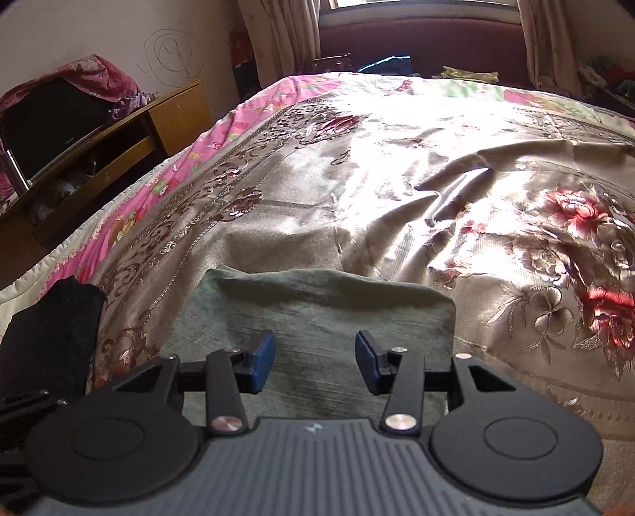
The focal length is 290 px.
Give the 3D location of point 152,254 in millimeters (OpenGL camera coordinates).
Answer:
(-215, 17, -358)

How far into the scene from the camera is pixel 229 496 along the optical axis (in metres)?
0.037

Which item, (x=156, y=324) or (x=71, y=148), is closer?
(x=156, y=324)

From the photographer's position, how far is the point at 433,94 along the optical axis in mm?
660

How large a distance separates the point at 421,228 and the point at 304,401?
0.217 m

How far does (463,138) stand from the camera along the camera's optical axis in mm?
425

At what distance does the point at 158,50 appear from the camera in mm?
1284

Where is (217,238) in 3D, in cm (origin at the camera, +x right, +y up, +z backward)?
(-11.1, 3.3, -33.2)

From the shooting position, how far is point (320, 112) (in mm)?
640

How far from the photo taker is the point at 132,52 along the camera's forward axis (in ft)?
3.731

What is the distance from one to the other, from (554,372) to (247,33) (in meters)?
2.495

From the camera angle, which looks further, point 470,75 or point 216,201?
point 470,75

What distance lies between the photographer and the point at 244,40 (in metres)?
1.725

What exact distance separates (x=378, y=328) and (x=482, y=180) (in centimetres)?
28.1

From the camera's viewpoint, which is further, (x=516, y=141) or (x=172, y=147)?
(x=172, y=147)

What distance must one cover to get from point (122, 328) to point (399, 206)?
1.126 ft

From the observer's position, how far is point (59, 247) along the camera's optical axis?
1.596ft

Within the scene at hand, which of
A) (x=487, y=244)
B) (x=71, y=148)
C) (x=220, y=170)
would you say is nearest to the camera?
(x=487, y=244)

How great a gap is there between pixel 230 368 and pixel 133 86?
5.449ft

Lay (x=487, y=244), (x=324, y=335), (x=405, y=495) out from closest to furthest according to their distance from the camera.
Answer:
1. (x=405, y=495)
2. (x=324, y=335)
3. (x=487, y=244)

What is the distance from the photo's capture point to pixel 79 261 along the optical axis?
1.390 ft

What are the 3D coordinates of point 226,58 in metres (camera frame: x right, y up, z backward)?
(-0.663, 1.595, -1.789)

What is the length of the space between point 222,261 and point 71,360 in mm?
219
